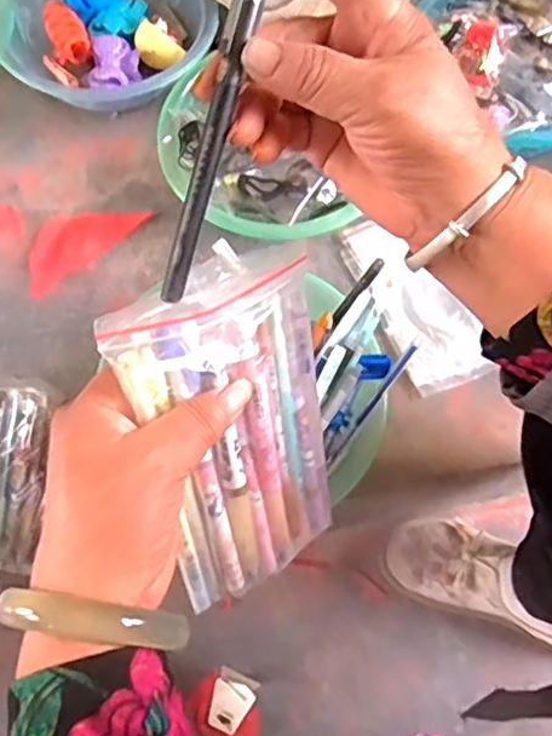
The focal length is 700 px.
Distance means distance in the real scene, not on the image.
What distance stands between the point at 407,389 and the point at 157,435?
0.41m

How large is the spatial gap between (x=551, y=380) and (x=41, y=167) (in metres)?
0.61

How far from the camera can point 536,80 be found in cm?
66.7

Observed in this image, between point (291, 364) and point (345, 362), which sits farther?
point (345, 362)

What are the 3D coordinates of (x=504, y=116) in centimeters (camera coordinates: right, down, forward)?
(21.7, -23.9, 66.3)

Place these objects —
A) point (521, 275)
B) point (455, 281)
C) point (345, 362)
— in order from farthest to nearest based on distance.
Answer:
point (345, 362), point (455, 281), point (521, 275)

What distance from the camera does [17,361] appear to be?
667 millimetres

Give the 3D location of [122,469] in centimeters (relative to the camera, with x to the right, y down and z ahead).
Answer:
(-6.0, 3.9, 27.5)

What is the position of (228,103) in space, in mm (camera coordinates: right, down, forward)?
(-19, -104, 269)

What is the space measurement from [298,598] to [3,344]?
408 millimetres

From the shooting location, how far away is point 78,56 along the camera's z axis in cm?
74.9

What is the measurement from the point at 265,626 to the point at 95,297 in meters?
0.39

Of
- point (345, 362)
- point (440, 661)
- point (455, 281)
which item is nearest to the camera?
point (455, 281)

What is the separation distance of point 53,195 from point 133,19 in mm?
227

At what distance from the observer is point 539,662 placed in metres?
0.75

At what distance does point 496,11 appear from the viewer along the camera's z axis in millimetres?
708

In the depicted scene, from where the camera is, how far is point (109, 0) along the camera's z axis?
30.48 inches

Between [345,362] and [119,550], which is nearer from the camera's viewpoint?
[119,550]

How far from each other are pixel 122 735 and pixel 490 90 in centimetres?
63.6

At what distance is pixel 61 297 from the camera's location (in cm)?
69.2

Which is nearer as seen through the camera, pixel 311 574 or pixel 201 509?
pixel 201 509

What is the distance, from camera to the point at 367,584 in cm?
78.6

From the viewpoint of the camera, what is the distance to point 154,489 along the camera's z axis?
271 millimetres
